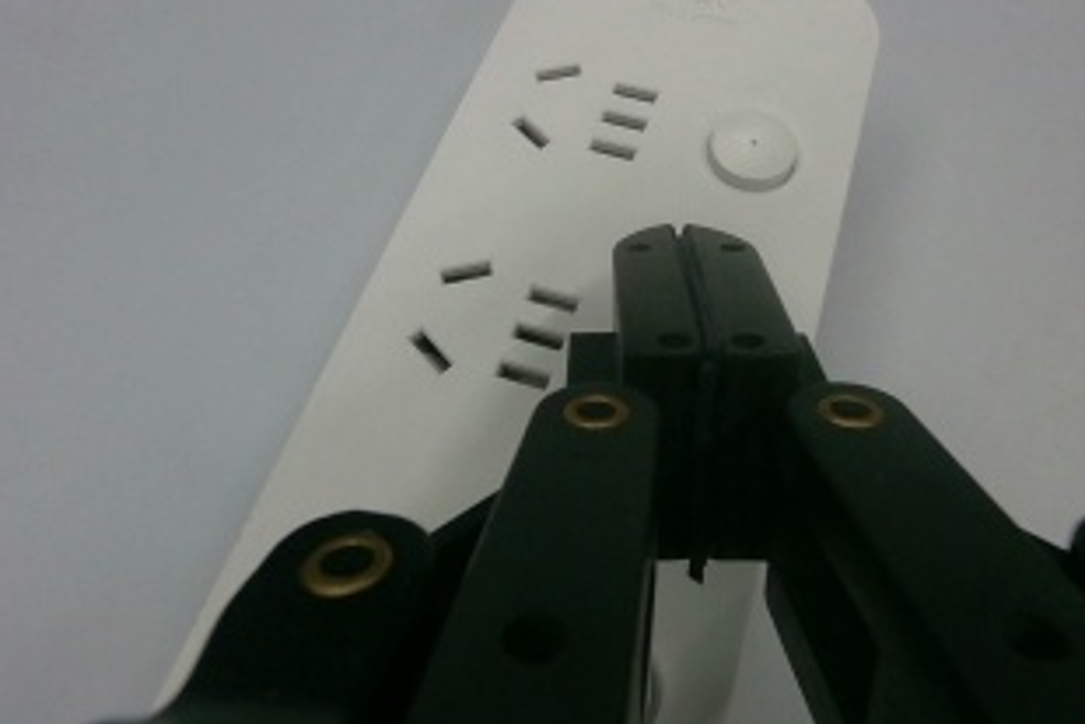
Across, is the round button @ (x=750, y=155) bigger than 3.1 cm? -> No
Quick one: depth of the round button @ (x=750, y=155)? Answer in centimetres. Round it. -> About 13 cm.
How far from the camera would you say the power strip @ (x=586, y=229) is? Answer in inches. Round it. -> 5 in from the camera.
